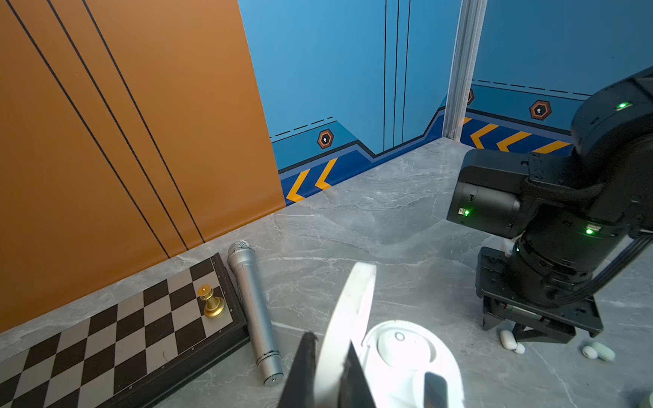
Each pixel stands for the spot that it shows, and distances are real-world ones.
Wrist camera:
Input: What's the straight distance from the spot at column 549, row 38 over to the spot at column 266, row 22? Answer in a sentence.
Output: Measured in 3D, the distance from the spot at column 549, row 38 to the spot at column 266, row 22 is 616 millimeters.
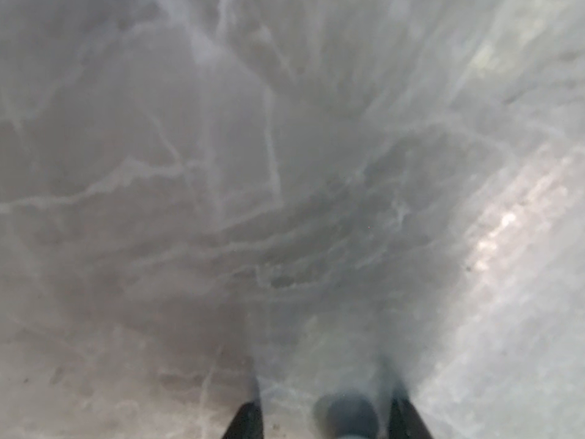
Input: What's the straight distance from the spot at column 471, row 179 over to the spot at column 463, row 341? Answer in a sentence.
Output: Measured in 3D, the distance from the spot at column 471, row 179 to the spot at column 463, row 341 is 34 millimeters.
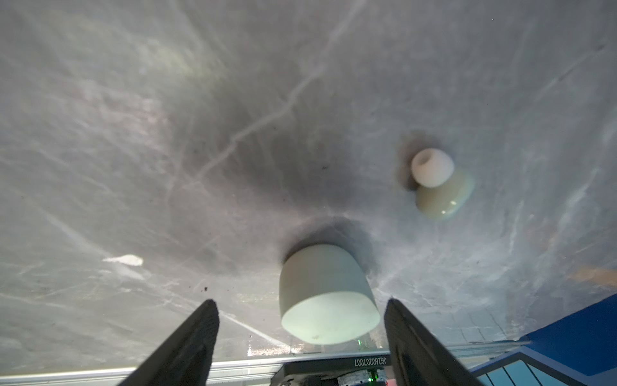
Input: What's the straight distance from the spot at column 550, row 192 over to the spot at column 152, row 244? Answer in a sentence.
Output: Measured in 3D, the distance from the spot at column 550, row 192 to the spot at column 152, row 244 is 183 millimeters.
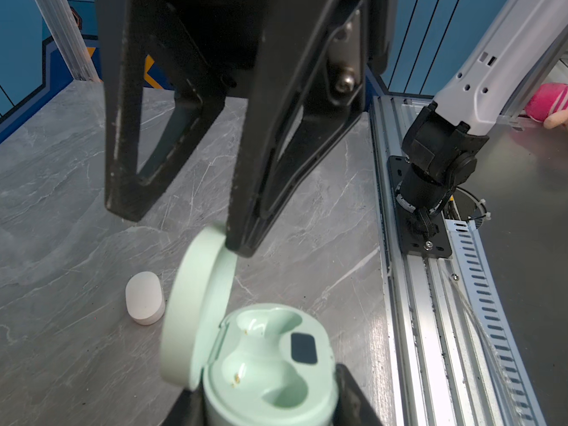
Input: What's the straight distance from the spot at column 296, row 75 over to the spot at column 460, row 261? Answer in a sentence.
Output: Measured in 3D, the distance from the spot at column 296, row 75 to the spot at column 460, row 261 is 436 millimeters.
